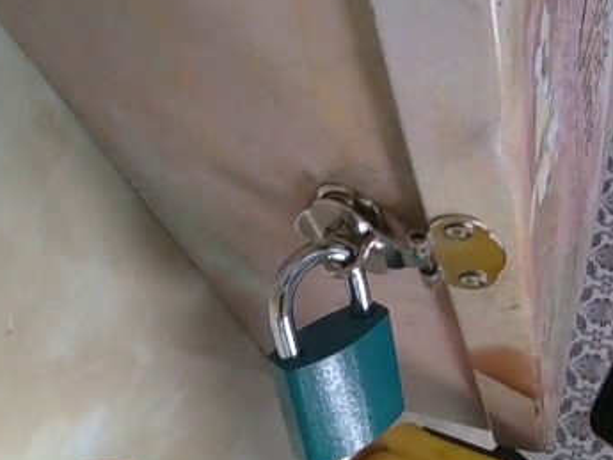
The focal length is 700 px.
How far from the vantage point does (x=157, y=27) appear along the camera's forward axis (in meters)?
0.104

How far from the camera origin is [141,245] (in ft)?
0.529

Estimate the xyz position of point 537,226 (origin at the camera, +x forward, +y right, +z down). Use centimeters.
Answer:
(12.9, 4.3, -0.1)

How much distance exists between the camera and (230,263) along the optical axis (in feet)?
0.557

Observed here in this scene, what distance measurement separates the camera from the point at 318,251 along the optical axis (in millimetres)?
123

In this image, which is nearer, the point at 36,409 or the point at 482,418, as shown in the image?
the point at 36,409

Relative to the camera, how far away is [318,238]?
127 mm

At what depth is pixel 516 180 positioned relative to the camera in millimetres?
104

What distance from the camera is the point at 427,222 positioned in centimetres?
11.8

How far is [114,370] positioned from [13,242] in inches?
1.71

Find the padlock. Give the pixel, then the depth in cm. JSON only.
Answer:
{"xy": [338, 380], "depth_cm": 12.7}

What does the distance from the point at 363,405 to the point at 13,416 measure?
2.65 inches

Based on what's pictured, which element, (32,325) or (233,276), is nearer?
(32,325)

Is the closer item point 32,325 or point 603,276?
point 32,325

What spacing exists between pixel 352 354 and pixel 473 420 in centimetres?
9.1

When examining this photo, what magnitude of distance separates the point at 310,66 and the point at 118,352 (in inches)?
3.52

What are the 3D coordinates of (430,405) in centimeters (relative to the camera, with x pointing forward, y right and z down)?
(20.5, 3.7, 5.2)

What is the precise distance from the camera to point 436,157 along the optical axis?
102mm
